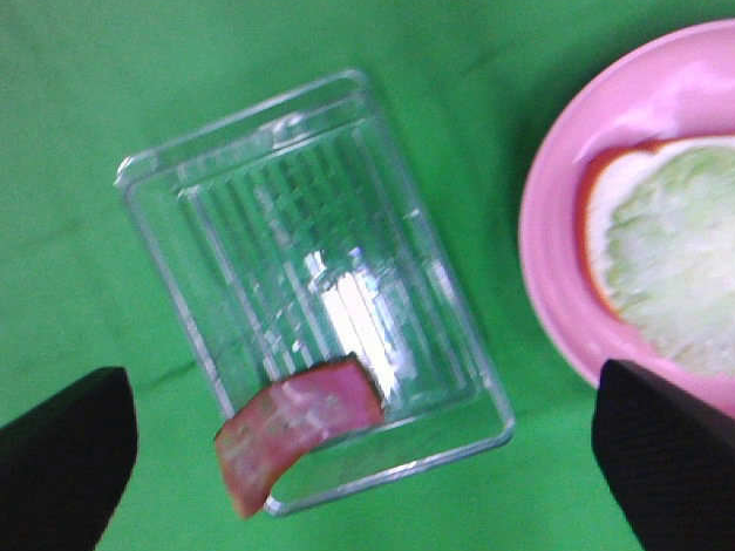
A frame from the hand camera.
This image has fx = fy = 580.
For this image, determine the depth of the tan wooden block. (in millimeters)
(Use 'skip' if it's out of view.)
skip
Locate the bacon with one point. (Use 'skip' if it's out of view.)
column 298, row 424
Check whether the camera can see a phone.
no
